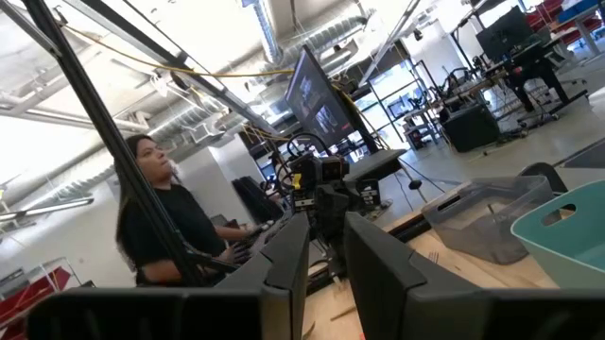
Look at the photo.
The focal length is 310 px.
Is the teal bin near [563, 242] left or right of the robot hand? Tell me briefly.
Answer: My answer: right.
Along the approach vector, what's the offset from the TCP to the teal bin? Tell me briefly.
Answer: Estimated 23.8 centimeters.
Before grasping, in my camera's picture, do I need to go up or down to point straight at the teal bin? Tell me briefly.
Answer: Shift down.
